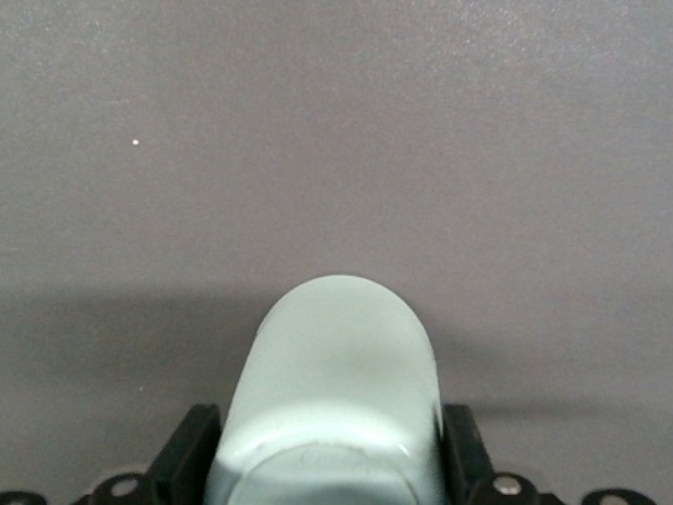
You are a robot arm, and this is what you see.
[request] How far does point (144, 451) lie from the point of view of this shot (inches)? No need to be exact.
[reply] About 8 inches.
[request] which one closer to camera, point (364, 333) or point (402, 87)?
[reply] Looks like point (364, 333).
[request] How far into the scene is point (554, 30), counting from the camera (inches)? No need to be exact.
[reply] Looks like 7 inches.
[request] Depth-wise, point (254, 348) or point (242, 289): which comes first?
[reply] That would be point (254, 348).
